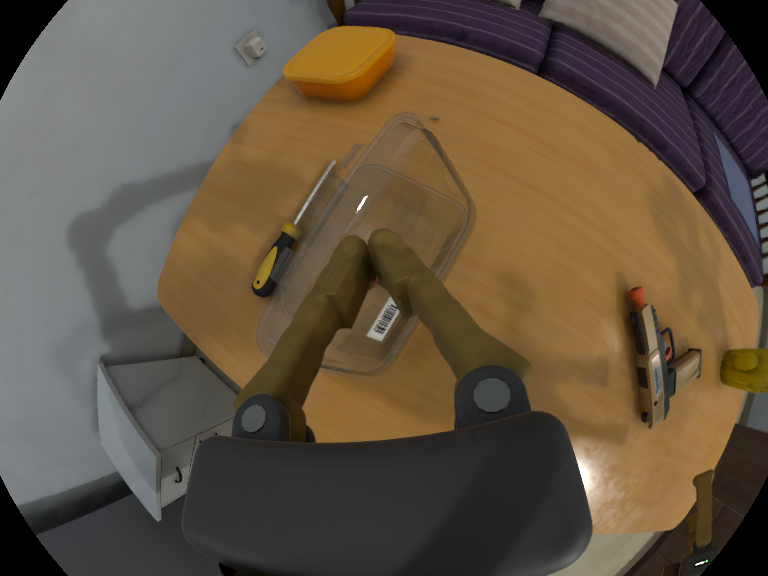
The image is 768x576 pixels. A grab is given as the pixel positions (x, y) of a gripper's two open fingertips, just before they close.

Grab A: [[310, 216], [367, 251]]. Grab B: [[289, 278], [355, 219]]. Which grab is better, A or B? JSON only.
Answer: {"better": "A", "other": "finger_hits_object"}

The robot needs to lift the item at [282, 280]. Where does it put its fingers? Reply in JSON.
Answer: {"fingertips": [[289, 229], [357, 271]]}

